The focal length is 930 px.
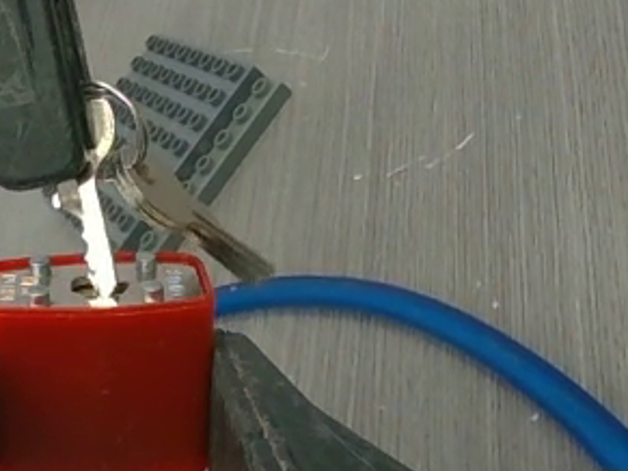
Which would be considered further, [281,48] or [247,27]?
[247,27]

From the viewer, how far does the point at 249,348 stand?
0.428 ft

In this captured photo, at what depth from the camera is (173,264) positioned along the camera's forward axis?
0.444 feet

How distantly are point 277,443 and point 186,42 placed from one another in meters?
0.529

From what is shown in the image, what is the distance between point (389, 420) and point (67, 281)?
0.709 ft

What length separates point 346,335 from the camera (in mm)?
364

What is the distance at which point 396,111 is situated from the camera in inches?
16.42

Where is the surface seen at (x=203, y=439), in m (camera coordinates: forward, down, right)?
(0.135, 0.030, -0.016)

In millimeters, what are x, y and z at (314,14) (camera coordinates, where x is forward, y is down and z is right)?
(509, -118, -2)

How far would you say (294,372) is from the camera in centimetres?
37.2

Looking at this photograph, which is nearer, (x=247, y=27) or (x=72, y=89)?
(x=72, y=89)

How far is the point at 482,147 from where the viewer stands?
37.2cm

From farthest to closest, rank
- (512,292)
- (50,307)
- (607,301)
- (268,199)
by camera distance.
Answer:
(268,199)
(512,292)
(607,301)
(50,307)

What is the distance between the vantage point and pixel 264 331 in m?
0.395

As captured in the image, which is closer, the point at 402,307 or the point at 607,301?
the point at 607,301

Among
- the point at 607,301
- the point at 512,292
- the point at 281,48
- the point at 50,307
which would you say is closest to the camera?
the point at 50,307

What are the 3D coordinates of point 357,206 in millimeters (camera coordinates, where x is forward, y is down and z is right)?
(400, -12, 16)

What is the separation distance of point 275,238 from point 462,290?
0.111 m

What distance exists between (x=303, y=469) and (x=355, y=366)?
266 mm

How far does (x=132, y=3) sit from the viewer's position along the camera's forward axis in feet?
2.293

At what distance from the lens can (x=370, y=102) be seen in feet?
1.422

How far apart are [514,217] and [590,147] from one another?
1.30 inches
